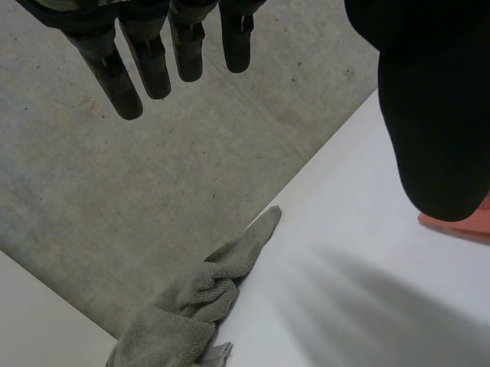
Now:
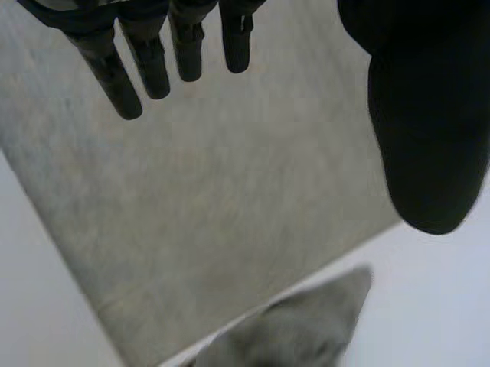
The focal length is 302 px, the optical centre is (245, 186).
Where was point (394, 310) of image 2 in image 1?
[284, 234]
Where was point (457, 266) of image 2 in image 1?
[328, 184]
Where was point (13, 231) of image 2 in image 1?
out of view
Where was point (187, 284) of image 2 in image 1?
[148, 264]
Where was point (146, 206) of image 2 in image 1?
[90, 215]
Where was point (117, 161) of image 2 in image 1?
[52, 188]
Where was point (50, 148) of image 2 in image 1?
out of view
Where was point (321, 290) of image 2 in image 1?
[242, 236]
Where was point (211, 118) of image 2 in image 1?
[116, 124]
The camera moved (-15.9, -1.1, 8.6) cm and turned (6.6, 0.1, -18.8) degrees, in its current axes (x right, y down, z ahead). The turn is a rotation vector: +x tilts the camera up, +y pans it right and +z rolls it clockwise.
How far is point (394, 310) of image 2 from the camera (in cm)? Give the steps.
In image 1: (284, 234)
Lens distortion: small
With the camera's turn undone = (284, 234) rotated by (-6.6, -0.1, 18.8) degrees = (261, 280)
Shift in x = 261 - 394 = -133 px
Pixels from centre = 261 - 245 = 16 px
Depth = (focal length * move right - pixels from centre * move ahead) / shift = (302 * (-15.9) - 16 * 8.6) / (-133) = (-4801.8 - 137.6) / (-133) = -4939.4 / (-133) = 37.1 cm
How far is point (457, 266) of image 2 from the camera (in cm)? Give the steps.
In image 1: (328, 184)
Lens distortion: small
With the camera's turn undone = (328, 184) rotated by (-6.6, -0.1, 18.8) degrees = (319, 245)
Shift in x = 319 - 457 = -138 px
Pixels from centre = 319 - 245 = 74 px
Depth = (focal length * move right - pixels from centre * move ahead) / shift = (302 * (-15.9) - 74 * 8.6) / (-138) = (-4801.8 - 636.4) / (-138) = -5438.2 / (-138) = 39.4 cm
